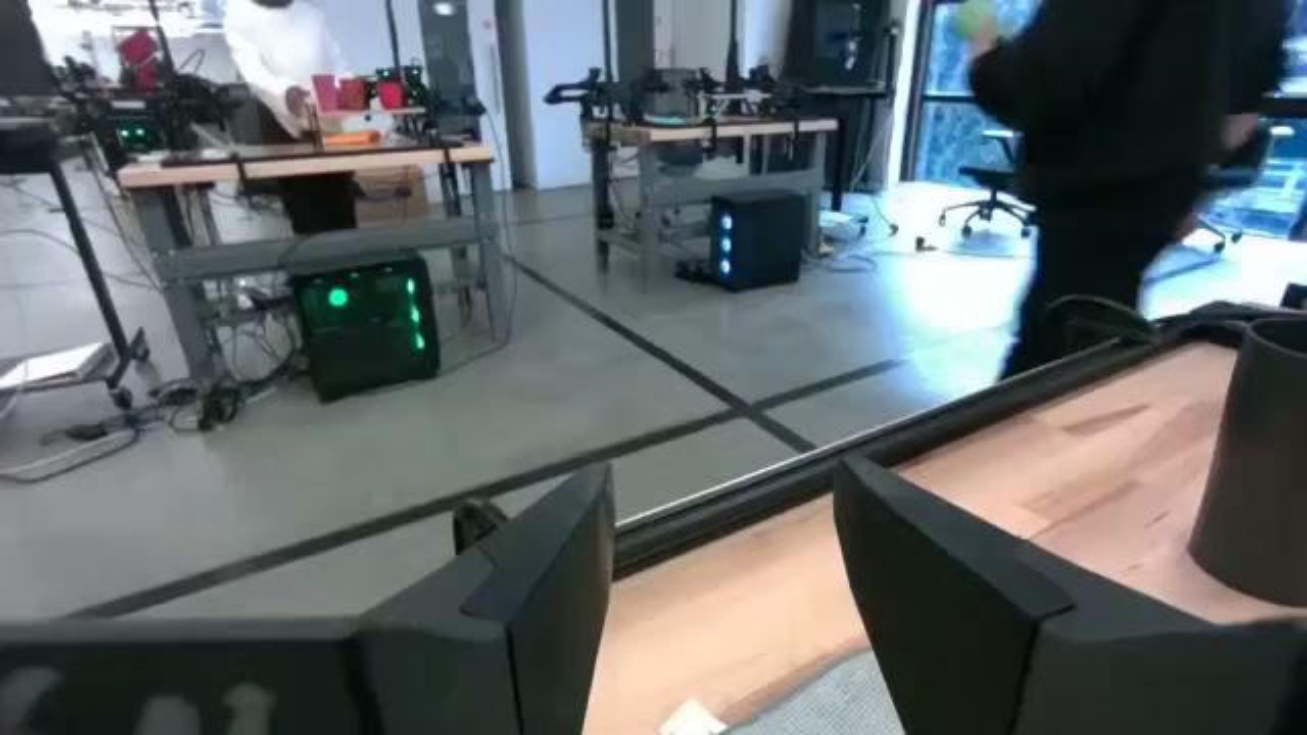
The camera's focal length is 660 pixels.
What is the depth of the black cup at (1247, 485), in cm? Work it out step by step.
Real size: about 13.4 cm
Endpoints: (1247, 335), (1247, 593)
Apparent size = 593 - 335 = 258 px
Depth = focal length * real size / apparent size = 660 * 13.4 / 258 = 34.3 cm
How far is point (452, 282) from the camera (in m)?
3.112
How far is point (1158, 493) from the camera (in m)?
0.424
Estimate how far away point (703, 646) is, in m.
0.316
